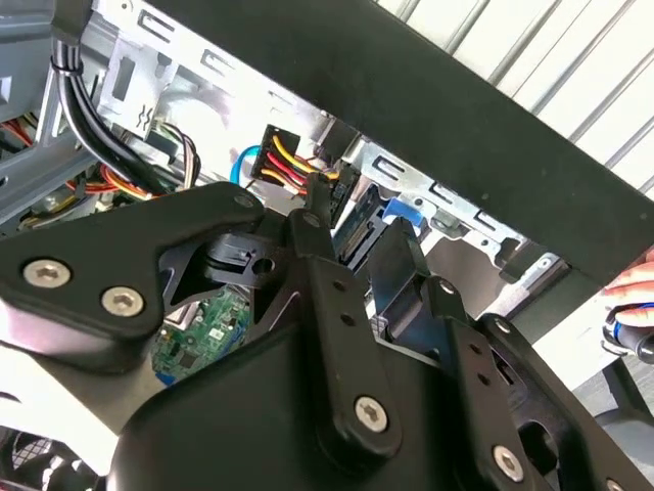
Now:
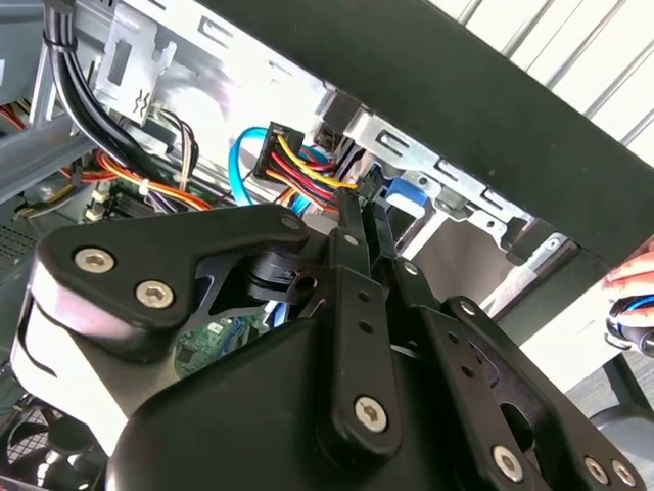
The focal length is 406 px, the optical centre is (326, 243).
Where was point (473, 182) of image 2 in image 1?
[467, 205]
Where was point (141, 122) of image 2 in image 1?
[144, 135]
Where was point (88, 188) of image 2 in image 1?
[91, 199]
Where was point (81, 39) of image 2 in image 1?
[85, 55]
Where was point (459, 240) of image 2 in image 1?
[455, 257]
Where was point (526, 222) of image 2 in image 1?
[519, 242]
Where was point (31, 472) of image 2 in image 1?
[35, 476]
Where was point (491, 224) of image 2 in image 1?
[485, 243]
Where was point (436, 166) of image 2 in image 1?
[431, 189]
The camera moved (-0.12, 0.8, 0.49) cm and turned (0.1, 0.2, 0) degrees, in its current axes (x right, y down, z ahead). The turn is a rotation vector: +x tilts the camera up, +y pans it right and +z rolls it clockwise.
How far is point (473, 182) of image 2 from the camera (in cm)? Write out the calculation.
In image 1: (467, 205)
Lens distortion: small
Without the rotation = (467, 205) rotated by (-0.1, -0.2, 0) degrees = (465, 206)
Shift in y = 206 - 182 = 24 px
Pixels from centre = 206 - 243 = -37 px
Depth = (focal length · move down - pixels from centre · move ahead) / shift = (406 · 0.8 - (-37) · 0.49) / 24 = (324.8 - (-18.13)) / 24 = 342.93 / 24 = 14.3 cm
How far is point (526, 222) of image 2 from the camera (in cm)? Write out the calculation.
In image 1: (519, 242)
Lens distortion: small
Without the rotation = (519, 242) rotated by (-0.1, -0.2, 0) degrees = (517, 243)
Shift in y = 243 - 222 = 21 px
Pixels from centre = 243 - 243 = 0 px
Depth = (focal length · move down - pixels from centre · move ahead) / shift = (406 · 0.8 - 0 · 0.49) / 21 = (324.8 - 0) / 21 = 324.8 / 21 = 15.5 cm
